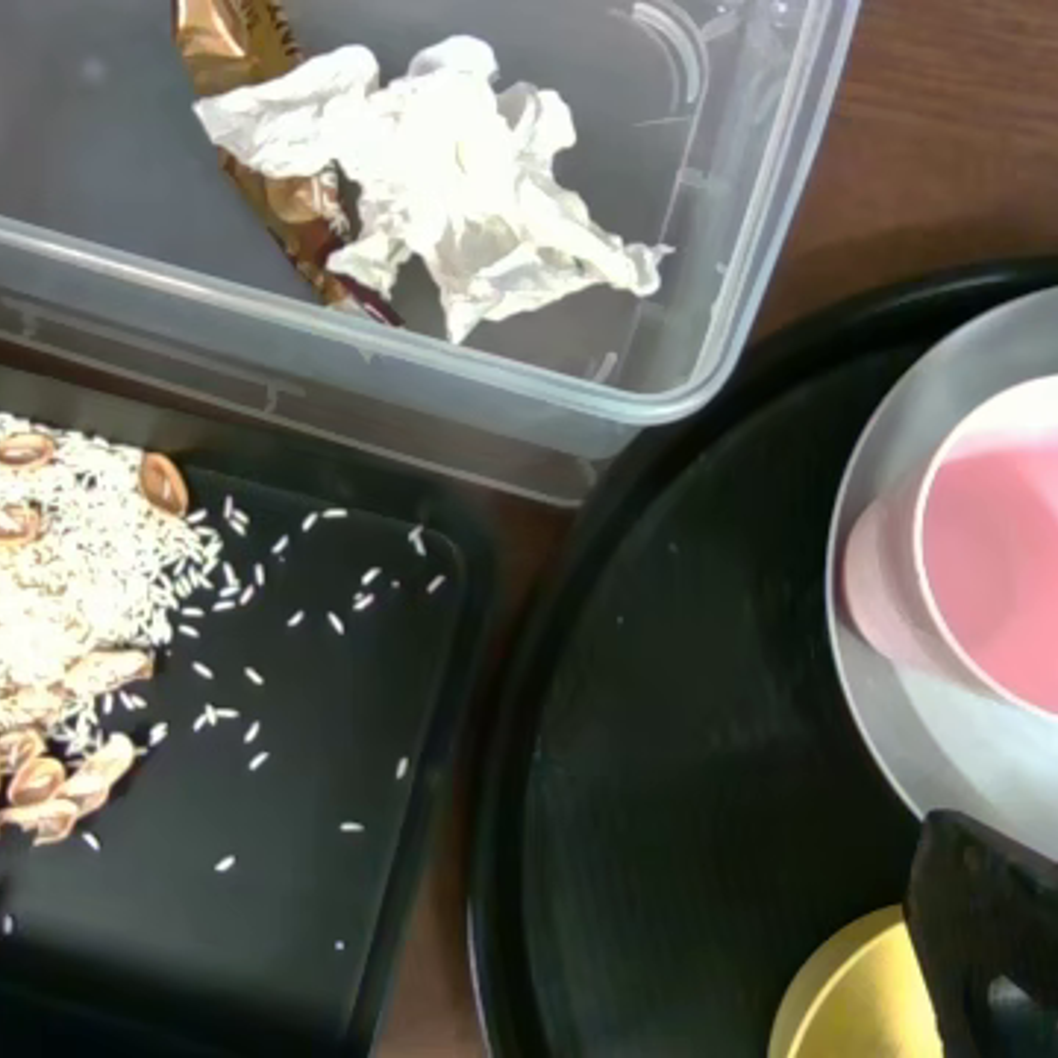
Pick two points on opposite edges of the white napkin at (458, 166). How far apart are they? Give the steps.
True span ≈ 8.0 cm
Endpoints: (342, 273), (542, 91)
Apparent span = √((542 - 342)² + (273 - 91)²) = 270 px
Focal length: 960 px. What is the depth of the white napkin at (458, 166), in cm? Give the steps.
Depth = focal length · true span / apparent span = 960 · 8.0 / 270 = 28.4 cm
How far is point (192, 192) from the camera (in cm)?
31.5
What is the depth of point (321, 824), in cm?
28.5
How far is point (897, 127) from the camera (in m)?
0.32
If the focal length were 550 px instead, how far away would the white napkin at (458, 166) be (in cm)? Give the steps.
Depth = focal length · true span / apparent span = 550 · 8.0 / 270 = 16.3 cm
